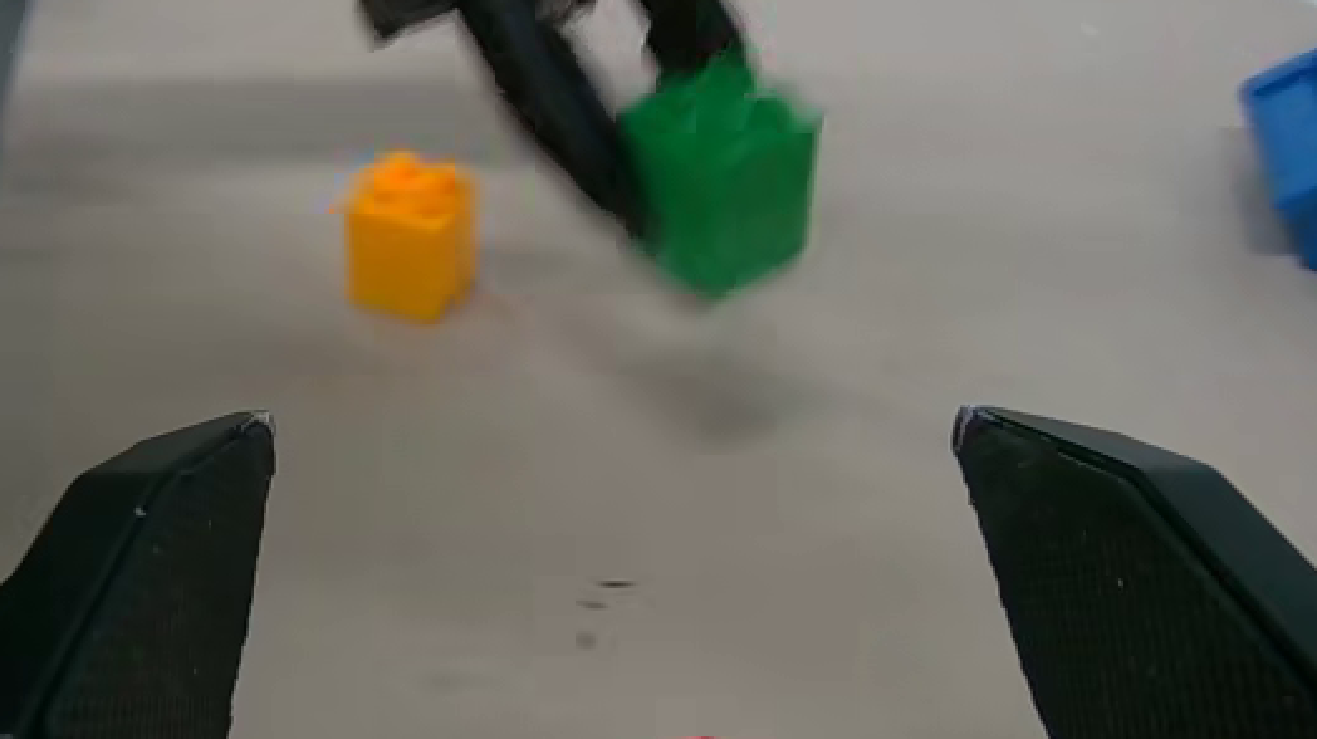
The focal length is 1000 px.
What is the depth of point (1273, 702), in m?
0.06
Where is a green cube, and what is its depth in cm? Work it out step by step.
Pixel: (722, 147)
Edges: (644, 191), (815, 160)
Span in pixels = sqrt((815 - 644)^2 + (191 - 160)^2) = 174 px
True span ≈ 4.3 cm
Distance = focal length * true span / span in pixels = 1000 * 4.3 / 174 = 24.7 cm
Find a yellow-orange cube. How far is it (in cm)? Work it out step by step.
Pixel: (410, 214)
Edges: (410, 154), (410, 317)
Span in pixels = 317 - 154 = 163 px
True span ≈ 4.7 cm
Distance = focal length * true span / span in pixels = 1000 * 4.7 / 163 = 28.8 cm
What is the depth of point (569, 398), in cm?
27.5
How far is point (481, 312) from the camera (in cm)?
30.1
